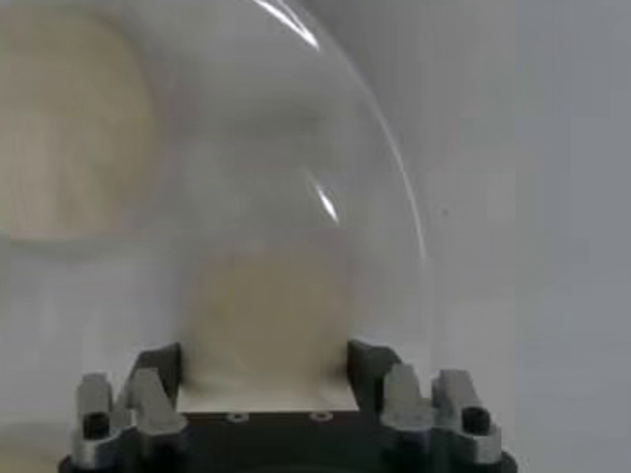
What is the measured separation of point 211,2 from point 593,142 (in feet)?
0.664

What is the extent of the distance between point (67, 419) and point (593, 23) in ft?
0.981

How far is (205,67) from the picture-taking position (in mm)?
212

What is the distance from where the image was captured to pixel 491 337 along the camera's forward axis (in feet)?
0.940

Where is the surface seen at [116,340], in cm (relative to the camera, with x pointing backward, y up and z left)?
(-21.4, -4.0, 7.6)

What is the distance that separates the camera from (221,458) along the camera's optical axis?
14.3 cm

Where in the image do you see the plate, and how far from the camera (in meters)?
(379, 156), 0.234 meters

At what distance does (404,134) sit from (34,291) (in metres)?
0.167

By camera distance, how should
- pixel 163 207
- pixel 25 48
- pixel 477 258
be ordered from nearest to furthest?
pixel 25 48 < pixel 163 207 < pixel 477 258

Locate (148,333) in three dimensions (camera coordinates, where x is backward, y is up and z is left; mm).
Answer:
(-219, -38, 65)

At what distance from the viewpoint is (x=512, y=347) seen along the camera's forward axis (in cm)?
29.2

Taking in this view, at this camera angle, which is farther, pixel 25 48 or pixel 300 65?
pixel 300 65

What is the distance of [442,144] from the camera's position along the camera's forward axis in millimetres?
269

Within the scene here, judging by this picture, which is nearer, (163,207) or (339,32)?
(163,207)

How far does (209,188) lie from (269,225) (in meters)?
0.028

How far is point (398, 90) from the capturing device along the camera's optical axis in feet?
0.847

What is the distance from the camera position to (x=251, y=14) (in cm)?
21.0

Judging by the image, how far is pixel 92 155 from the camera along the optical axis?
0.634 ft
